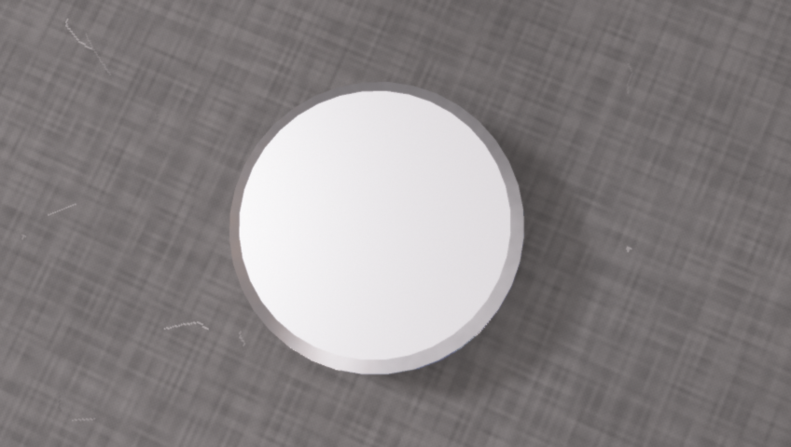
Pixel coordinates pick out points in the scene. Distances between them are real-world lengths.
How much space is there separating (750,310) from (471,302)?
0.305ft

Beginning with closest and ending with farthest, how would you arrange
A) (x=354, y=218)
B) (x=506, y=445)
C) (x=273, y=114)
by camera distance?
(x=354, y=218) < (x=506, y=445) < (x=273, y=114)

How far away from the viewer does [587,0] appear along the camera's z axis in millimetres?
301

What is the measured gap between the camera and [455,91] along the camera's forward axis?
299 mm

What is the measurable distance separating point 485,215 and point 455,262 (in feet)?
0.051

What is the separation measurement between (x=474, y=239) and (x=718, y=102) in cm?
9.9

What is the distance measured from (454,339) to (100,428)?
121mm

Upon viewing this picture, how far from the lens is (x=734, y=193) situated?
288mm

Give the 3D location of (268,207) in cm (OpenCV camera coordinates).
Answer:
(-3.6, -0.5, 26.2)

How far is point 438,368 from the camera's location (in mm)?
287

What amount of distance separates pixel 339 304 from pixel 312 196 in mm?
32

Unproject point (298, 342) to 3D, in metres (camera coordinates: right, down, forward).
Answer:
(-0.027, 0.033, 0.257)

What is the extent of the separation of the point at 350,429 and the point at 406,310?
53 millimetres

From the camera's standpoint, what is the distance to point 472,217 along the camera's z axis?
0.258 m

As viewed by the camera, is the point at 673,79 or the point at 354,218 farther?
the point at 673,79

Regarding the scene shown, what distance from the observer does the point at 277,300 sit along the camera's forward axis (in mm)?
258

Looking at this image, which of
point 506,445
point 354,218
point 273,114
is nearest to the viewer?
point 354,218

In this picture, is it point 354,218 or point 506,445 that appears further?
point 506,445

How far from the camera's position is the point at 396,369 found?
0.256 meters

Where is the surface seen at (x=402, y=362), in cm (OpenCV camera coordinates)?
(0.2, 3.9, 25.5)

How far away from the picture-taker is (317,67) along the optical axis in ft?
0.997

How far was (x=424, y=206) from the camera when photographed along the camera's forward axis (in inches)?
10.20
